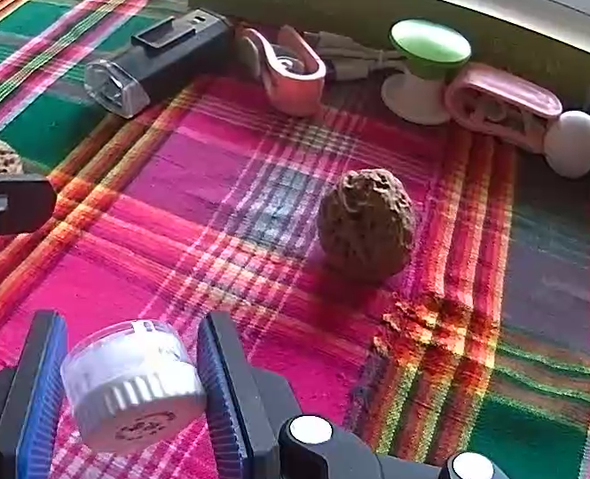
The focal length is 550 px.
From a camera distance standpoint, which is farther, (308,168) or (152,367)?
(308,168)

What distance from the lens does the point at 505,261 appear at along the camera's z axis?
0.17 m

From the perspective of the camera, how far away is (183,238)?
167 millimetres

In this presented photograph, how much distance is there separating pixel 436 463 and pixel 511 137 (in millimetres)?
135

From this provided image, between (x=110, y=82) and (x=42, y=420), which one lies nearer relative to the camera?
(x=42, y=420)

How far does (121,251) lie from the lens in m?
0.16

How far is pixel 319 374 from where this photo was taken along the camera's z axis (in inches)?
5.59

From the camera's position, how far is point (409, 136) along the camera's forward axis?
0.693 ft

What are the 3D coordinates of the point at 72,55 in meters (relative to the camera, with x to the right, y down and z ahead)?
(-0.103, -0.088, 0.233)

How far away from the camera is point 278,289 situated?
0.519 feet

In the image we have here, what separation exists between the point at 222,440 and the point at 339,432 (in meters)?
0.02

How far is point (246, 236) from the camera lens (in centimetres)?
17.0

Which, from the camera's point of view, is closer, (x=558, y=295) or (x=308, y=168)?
(x=558, y=295)

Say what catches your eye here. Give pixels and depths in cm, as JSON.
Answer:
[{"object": "small white ribbed cap", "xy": [133, 381], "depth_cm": 9.5}]

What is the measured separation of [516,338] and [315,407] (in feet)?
0.22

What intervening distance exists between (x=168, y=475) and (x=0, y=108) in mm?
171

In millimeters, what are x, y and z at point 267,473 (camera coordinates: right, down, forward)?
(-2, 34, 74)

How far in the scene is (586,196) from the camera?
7.85 inches
